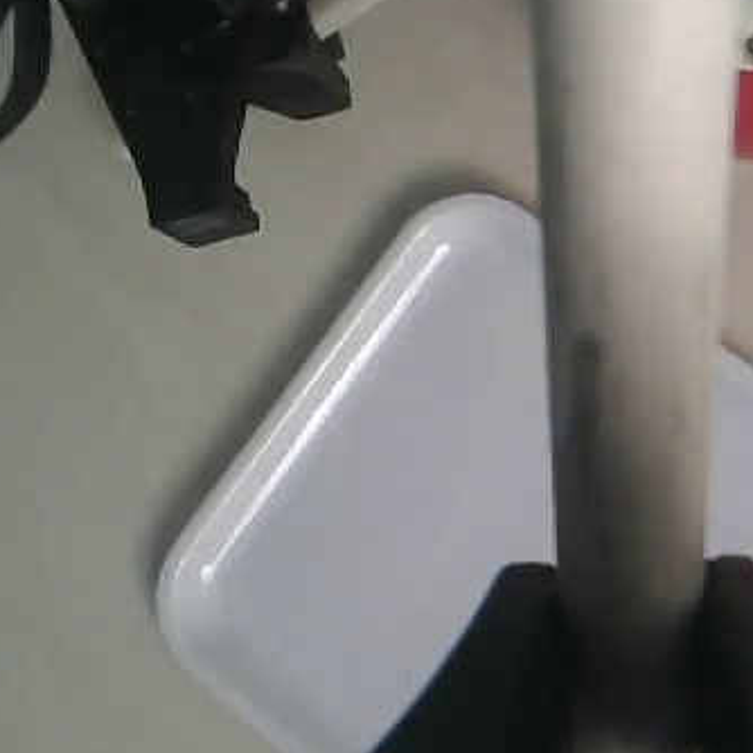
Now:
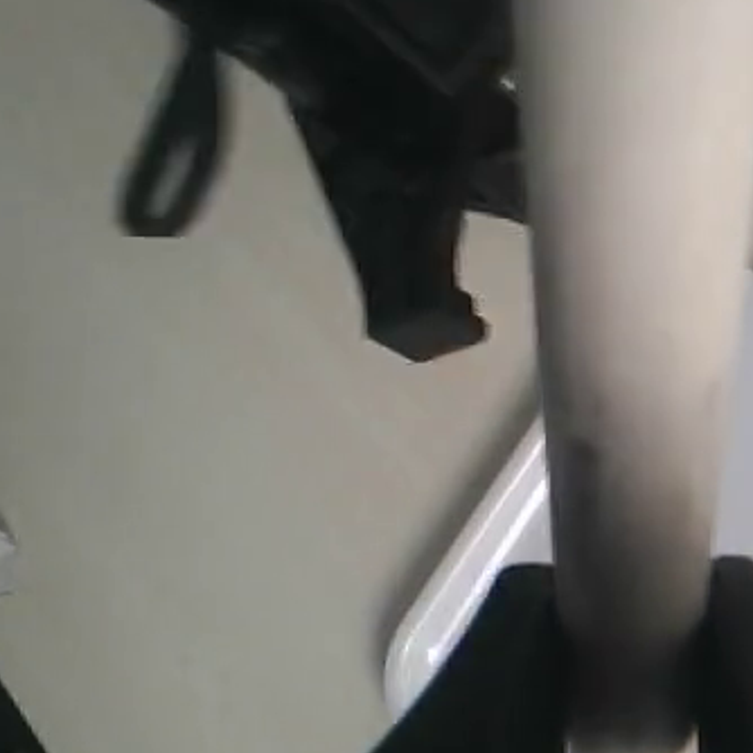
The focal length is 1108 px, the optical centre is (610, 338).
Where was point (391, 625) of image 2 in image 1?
[163, 555]
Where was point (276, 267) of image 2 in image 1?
[41, 199]
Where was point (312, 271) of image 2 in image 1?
[80, 205]
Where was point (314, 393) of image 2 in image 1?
[83, 328]
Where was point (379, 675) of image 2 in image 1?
[152, 604]
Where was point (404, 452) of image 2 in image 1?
[179, 387]
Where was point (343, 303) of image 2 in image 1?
[115, 238]
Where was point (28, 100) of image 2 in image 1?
out of view
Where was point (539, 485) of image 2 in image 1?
[316, 420]
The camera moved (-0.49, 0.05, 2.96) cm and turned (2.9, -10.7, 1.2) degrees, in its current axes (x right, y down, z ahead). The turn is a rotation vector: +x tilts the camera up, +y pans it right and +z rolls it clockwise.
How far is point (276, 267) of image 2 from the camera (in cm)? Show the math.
Same point in image 1: (41, 199)
Lens distortion: small
With the camera's turn undone = (41, 199) rotated by (-2.9, 10.7, -1.2) degrees = (282, 273)
Parallax in x = 282 − 276 = 6 px, too small to triangulate
Depth by eye ≈ 43.1 cm
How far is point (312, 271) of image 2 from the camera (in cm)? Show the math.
Same point in image 1: (80, 205)
Lens distortion: small
With the camera's turn undone = (80, 205) rotated by (-2.9, 10.7, -1.2) degrees = (316, 277)
Parallax in y = 277 − 271 = 6 px, too small to triangulate
Depth by eye ≈ 42.5 cm
